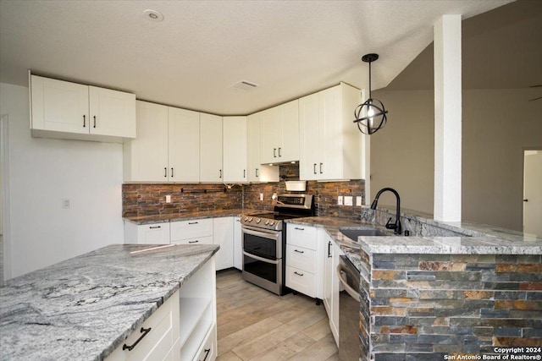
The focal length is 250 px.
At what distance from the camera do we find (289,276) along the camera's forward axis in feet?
9.82

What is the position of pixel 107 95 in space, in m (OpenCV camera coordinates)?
(-1.86, -0.96, 2.81)

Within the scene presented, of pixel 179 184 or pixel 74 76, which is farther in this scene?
pixel 179 184

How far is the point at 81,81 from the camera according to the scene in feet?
8.71

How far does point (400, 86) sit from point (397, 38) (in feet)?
7.56

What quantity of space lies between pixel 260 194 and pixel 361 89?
223 centimetres

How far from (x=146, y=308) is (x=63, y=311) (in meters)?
0.27

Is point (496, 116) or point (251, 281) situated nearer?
point (251, 281)

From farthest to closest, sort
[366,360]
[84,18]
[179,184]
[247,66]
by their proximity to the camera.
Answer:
[179,184], [247,66], [84,18], [366,360]

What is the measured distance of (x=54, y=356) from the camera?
63 centimetres

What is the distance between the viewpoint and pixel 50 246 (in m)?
2.93

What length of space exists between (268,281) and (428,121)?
11.9 ft

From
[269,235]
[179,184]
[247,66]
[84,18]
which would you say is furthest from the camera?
[179,184]

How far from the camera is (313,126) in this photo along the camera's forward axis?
3002mm

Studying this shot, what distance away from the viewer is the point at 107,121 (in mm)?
2816

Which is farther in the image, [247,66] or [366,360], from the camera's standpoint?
[247,66]

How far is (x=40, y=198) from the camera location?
288cm

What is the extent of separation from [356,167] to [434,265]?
2.03 m

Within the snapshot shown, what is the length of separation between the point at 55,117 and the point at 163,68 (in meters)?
1.26

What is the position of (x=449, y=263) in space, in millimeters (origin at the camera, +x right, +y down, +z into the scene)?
(678, 316, 940)

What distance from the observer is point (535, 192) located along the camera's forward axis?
552cm

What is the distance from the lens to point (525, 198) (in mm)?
5703

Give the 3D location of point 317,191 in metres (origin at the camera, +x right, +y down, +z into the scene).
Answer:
(0.64, 0.15, 3.41)
